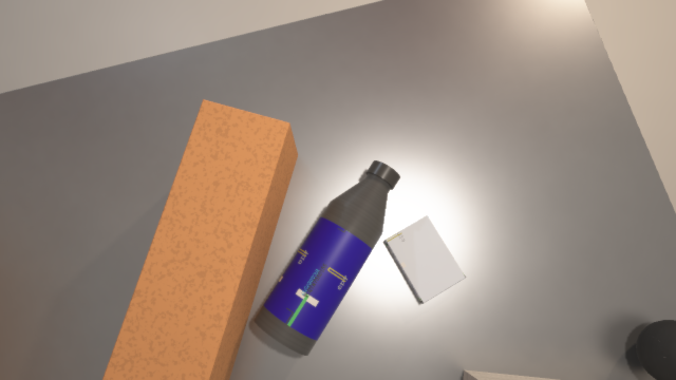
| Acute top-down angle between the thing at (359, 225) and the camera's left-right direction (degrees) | 58 deg |
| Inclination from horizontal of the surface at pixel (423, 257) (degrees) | 0 deg |
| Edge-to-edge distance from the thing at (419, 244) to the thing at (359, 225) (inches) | 0.4 inches |
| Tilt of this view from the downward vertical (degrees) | 11 deg |
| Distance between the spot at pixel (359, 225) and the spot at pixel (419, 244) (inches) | 2.9 inches |
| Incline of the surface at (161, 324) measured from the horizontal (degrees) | 0 deg |
